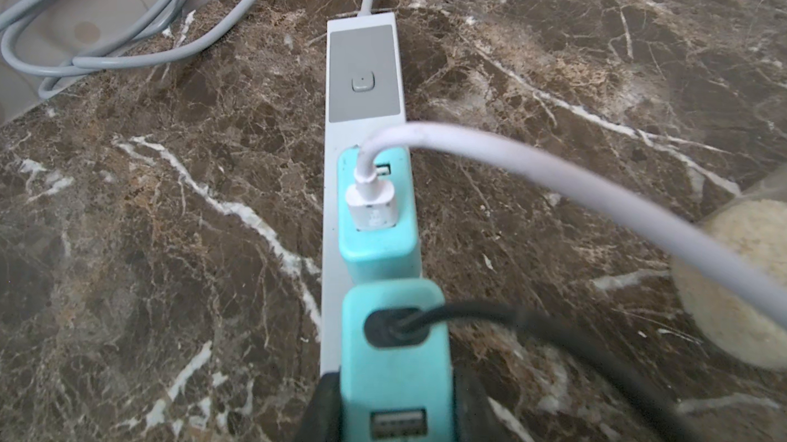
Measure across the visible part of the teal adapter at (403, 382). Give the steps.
Real size: about 2.5 cm
Opposite edges: (340, 386), (452, 379)
Size in the image = sqrt((452 - 340)^2 + (386 - 379)^2) = 112 px
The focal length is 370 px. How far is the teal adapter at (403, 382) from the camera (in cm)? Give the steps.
Distance = focal length * real size / size in the image = 370 * 2.5 / 112 = 8.3 cm
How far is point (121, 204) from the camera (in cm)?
22.0
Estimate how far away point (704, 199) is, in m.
0.194
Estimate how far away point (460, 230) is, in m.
0.197
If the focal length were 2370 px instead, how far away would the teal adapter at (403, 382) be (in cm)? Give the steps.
Distance = focal length * real size / size in the image = 2370 * 2.5 / 112 = 52.9 cm
